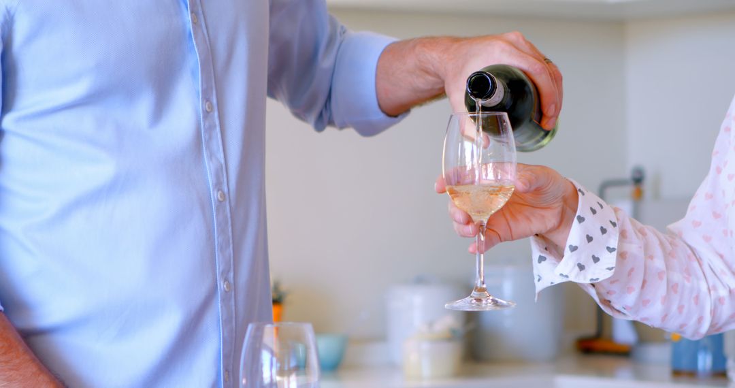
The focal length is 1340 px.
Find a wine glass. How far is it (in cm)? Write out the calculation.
Pixel: (479, 184)
Edges: (479, 111), (479, 310)
Apparent span = 310 - 111 = 199 px
Real span ~ 19.7 cm
Depth = focal length * real span / apparent span = 1340 * 19.7 / 199 = 132.7 cm
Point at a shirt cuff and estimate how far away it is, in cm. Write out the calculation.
Pixel: (579, 247)
Edges: (536, 293), (613, 209)
Apparent span = sqrt((613 - 536)**2 + (293 - 209)**2) = 114 px
Real span ~ 11.9 cm
Depth = focal length * real span / apparent span = 1340 * 11.9 / 114 = 139.9 cm
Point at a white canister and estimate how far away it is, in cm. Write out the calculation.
Pixel: (519, 320)
Edges: (516, 360), (521, 267)
Apparent span = sqrt((521 - 516)**2 + (360 - 267)**2) = 93 px
Real span ~ 18.6 cm
Depth = focal length * real span / apparent span = 1340 * 18.6 / 93 = 268.0 cm
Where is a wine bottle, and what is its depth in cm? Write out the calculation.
Pixel: (510, 102)
Edges: (478, 71), (548, 142)
Apparent span = sqrt((548 - 478)**2 + (142 - 71)**2) = 100 px
Real span ~ 10.6 cm
Depth = focal length * real span / apparent span = 1340 * 10.6 / 100 = 142.0 cm
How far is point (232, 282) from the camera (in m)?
1.41
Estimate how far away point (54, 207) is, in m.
1.32
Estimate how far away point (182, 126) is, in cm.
138.0
